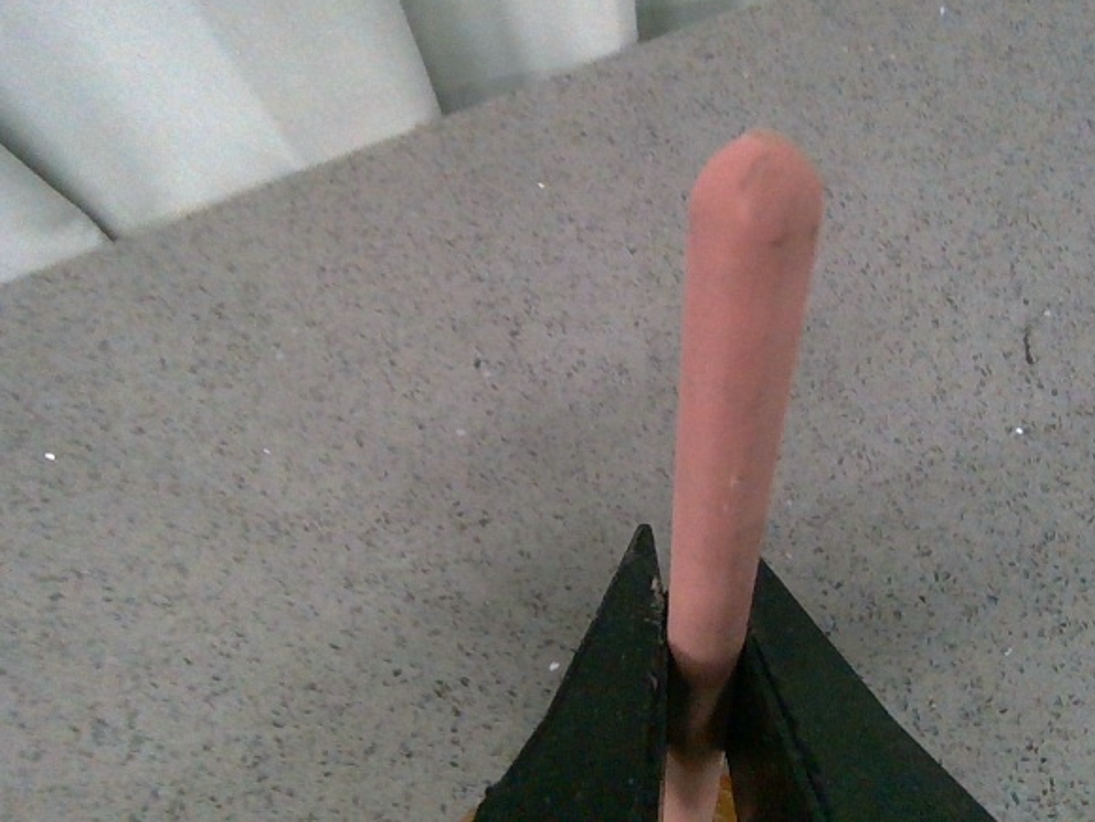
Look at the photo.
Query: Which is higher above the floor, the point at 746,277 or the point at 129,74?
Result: The point at 746,277 is higher.
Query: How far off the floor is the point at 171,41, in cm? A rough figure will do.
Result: Its height is 8 centimetres.
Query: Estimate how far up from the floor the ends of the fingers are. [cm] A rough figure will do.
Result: The drop is 16 centimetres.
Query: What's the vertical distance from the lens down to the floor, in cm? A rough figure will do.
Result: It's 27 centimetres up.
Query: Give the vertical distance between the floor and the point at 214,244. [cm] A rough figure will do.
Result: It's 0 centimetres up.
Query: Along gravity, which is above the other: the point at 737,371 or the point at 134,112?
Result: The point at 737,371 is higher.
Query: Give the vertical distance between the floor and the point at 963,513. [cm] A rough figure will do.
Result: It's 0 centimetres up.
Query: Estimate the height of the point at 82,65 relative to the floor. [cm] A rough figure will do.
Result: It's 7 centimetres up.
